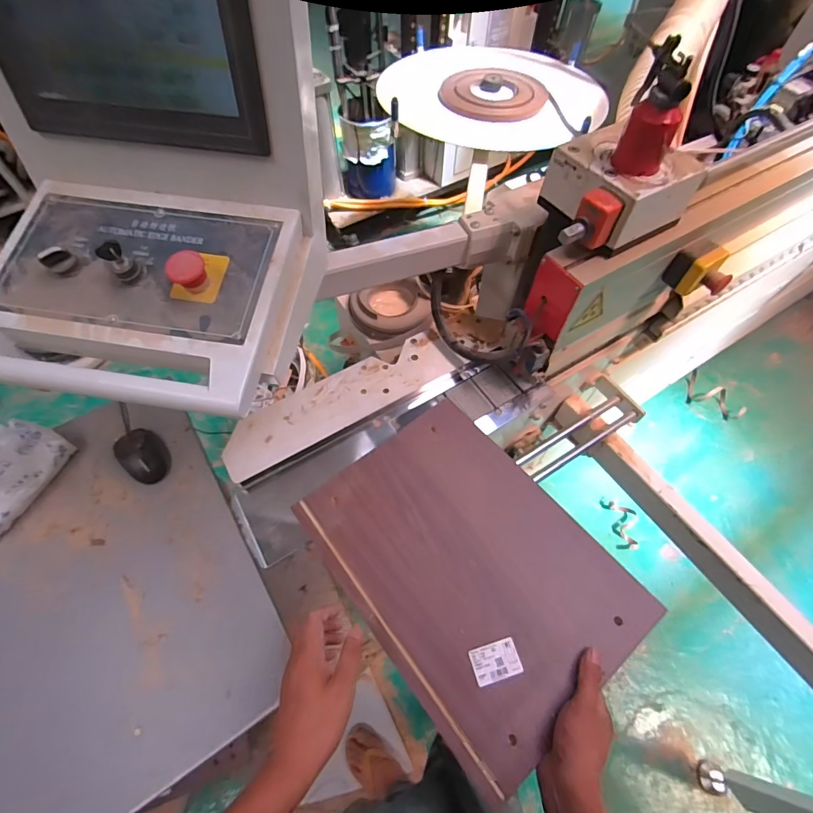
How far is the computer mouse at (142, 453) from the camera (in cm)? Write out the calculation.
Edge pixels: (125, 433), (162, 480)
Real size ≈ 10.1 cm
Size in the image = √((162 − 125)² + (480 − 433)²) = 60 px
Focal length ≈ 420 px
Distance = focal length × real size / size in the image = 420 × 10.1 / 60 = 70.7 cm
